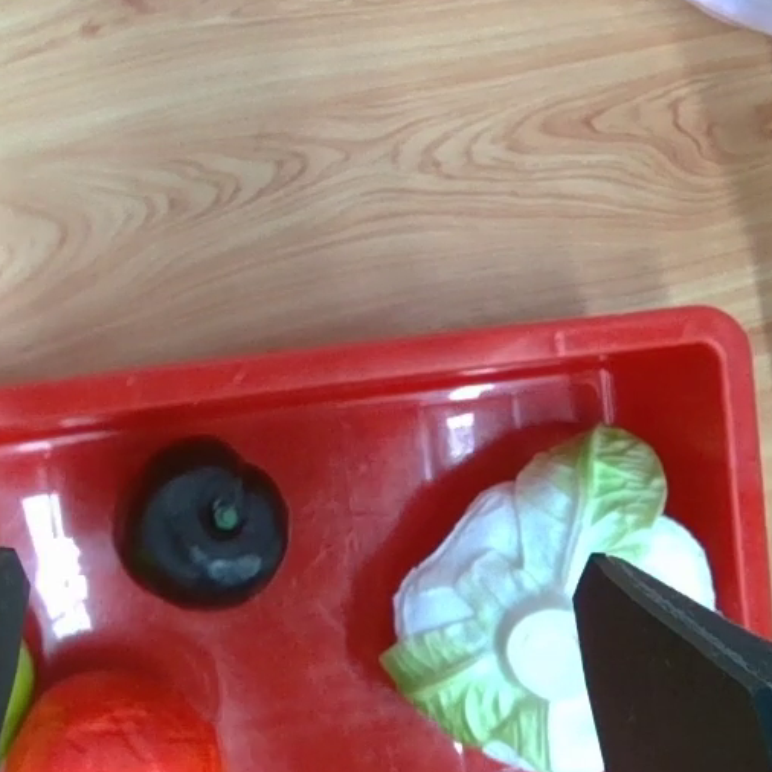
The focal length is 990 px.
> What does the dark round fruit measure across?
2.2 inches
